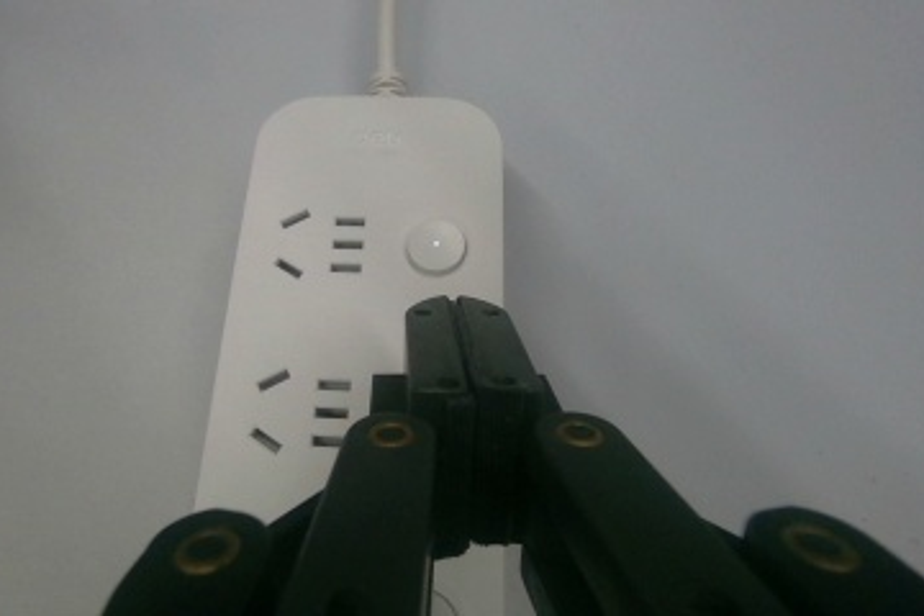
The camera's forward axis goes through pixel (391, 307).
Input: The camera defines the axes x right, y down, z forward. What's the position of the round switch relative to it in inches?
Output: (0.4, -0.7, 5.5)
Input: The camera defines the axes x right, y down, z forward. What's the position of the white power strip relative to it in inches?
Output: (-0.2, -0.8, 5.6)
